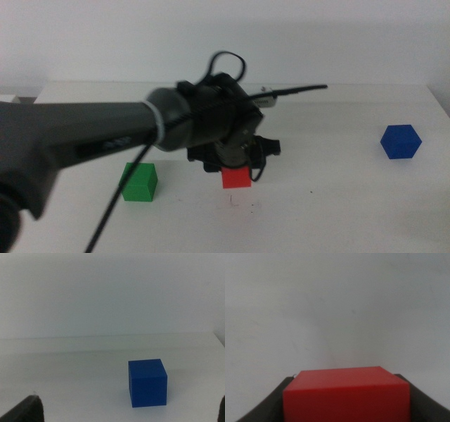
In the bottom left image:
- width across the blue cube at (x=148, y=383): 5.4 centimeters
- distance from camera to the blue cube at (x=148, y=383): 39.5 centimeters
